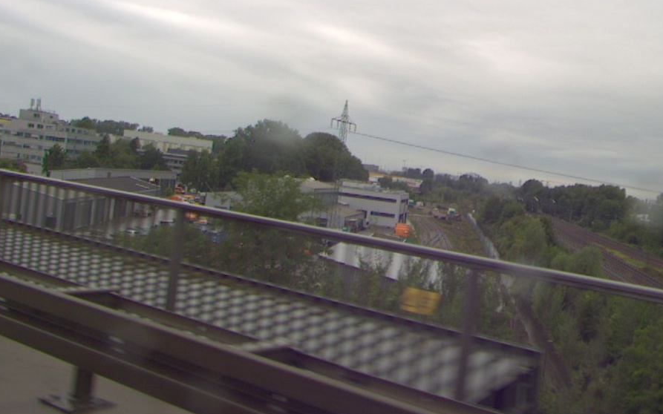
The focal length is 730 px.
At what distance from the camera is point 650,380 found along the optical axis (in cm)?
4563

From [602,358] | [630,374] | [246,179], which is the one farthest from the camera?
[602,358]

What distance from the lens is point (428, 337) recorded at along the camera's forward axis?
84.6 feet

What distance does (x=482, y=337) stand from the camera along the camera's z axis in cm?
2671

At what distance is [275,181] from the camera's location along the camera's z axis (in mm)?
39376

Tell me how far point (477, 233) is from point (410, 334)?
6807 millimetres

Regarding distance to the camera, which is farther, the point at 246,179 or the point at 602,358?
the point at 602,358

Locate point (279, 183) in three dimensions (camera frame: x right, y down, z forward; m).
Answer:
(-2.49, -1.15, 38.53)

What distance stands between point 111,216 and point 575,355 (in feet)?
212

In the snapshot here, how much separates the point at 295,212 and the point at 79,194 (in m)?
33.8

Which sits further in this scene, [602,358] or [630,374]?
[602,358]

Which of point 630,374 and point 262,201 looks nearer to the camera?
point 262,201

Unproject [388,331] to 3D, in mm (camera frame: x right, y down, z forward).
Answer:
(1914, 3842, 23592)

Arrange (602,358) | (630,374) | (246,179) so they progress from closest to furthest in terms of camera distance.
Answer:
(246,179), (630,374), (602,358)

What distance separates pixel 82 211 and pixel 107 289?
3.41ft

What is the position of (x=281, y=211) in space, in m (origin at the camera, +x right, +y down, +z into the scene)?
(-2.47, 0.20, 39.79)

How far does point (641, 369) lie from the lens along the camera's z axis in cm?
4465

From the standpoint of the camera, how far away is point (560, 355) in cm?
7425

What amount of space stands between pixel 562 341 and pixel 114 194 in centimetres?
7650

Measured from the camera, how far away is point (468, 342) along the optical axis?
1049 inches

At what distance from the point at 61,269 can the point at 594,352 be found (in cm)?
7018

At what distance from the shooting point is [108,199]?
221 inches

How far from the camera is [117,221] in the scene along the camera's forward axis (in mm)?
5554
